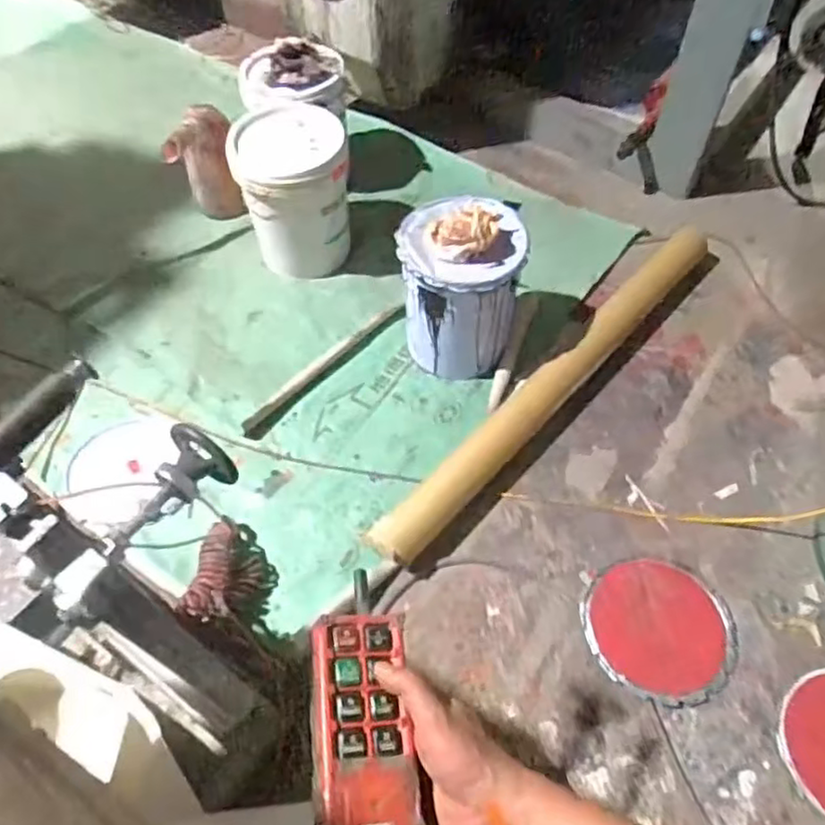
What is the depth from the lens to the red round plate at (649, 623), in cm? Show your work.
Opposite edges: (584, 632), (734, 632)
Physical size parallel to the image plane ≈ 31.6 cm
Size in the image = 734 − 584 = 150 px
Focal length ≈ 680 px
Depth = focal length × physical size / size in the image = 680 × 31.6 / 150 = 143.3 cm
